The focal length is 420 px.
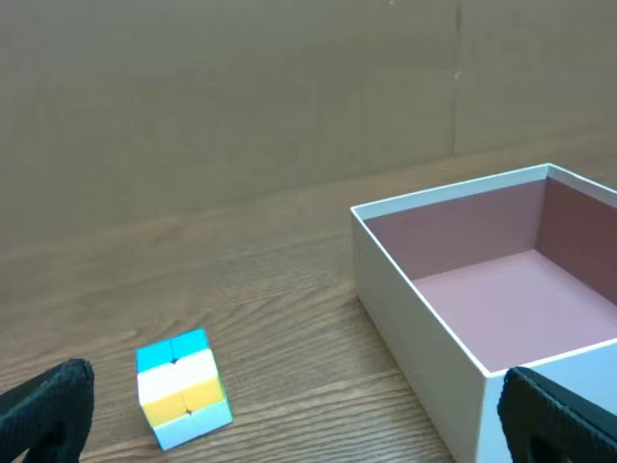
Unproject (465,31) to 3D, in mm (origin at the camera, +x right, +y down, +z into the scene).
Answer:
(217, -276, 579)

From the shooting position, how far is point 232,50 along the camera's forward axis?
1.720ft

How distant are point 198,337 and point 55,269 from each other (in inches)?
12.63

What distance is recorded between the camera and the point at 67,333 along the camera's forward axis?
1.289ft

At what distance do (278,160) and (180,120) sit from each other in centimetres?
14.4

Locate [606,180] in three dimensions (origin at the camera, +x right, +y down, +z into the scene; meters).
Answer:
(0.375, -0.064, 0.529)

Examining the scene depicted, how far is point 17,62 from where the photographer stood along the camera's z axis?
18.80 inches

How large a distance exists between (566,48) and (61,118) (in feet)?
2.342

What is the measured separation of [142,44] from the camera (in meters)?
0.498

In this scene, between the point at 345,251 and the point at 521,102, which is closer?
the point at 345,251

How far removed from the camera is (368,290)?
1.145ft

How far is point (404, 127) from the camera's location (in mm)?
624

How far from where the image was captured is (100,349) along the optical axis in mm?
369

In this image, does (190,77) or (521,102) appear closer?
(190,77)

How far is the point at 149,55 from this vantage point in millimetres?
506

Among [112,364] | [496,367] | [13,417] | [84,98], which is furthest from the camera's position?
[84,98]

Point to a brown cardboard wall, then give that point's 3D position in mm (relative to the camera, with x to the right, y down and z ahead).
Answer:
(210, 103), at (-130, -168, 547)

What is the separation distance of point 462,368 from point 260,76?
0.455 metres
